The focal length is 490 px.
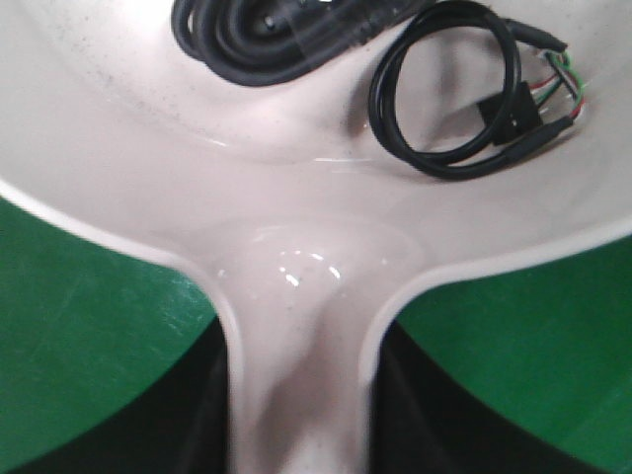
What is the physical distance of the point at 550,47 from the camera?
0.423ft

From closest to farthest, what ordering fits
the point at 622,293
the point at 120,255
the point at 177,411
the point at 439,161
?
the point at 177,411, the point at 439,161, the point at 622,293, the point at 120,255

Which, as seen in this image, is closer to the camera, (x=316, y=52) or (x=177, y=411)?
(x=177, y=411)

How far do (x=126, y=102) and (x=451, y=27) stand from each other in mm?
96

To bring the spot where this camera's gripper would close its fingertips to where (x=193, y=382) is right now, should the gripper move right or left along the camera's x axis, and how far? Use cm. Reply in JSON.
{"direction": "left", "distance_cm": 1.9}

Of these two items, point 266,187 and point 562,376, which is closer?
point 266,187

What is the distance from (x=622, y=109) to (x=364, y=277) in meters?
0.075

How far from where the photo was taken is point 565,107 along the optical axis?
0.132m

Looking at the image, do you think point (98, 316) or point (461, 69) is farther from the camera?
point (98, 316)

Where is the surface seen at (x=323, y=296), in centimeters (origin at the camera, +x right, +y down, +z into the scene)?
(0.5, 1.7, 10.3)

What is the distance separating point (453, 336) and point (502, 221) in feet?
0.279

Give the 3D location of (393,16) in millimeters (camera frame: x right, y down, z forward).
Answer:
(24, -53, 129)

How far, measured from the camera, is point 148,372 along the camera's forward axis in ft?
0.671

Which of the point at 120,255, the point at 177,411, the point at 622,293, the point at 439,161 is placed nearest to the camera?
the point at 177,411

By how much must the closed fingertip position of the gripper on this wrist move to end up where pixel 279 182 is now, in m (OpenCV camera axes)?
(-0.006, -0.040, 0.018)

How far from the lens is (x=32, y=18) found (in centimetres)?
14.2

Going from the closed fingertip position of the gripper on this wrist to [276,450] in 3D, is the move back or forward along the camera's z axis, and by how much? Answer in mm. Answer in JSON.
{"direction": "back", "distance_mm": 22}

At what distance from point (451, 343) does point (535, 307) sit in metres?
0.032

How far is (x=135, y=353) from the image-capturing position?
0.665 ft

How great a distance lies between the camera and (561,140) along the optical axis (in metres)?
0.124

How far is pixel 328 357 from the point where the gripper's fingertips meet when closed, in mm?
25

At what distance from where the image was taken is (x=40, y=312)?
204 mm

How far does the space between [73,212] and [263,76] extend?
0.064 m

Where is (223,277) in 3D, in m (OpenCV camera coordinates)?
(-0.016, 0.013, 0.101)

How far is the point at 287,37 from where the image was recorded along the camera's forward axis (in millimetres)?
132

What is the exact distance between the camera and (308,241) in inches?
4.46
